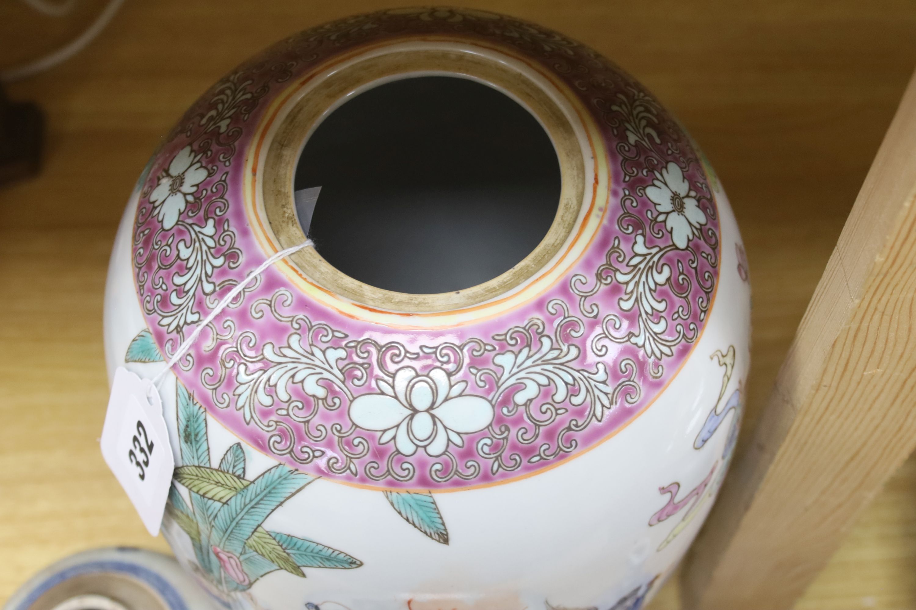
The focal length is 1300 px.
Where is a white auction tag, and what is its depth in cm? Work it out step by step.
Position in the image: (138, 445)
Edges: (122, 367), (155, 535)
Size in pixels = sqrt((155 - 122)^2 + (535 - 367)^2) = 171 px
Actual size: about 4.8 cm
Depth = focal length * actual size / size in pixels = 1300 * 4.8 / 171 = 36.5 cm
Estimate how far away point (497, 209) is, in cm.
35.8
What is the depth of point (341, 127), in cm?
37.2
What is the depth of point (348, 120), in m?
0.374
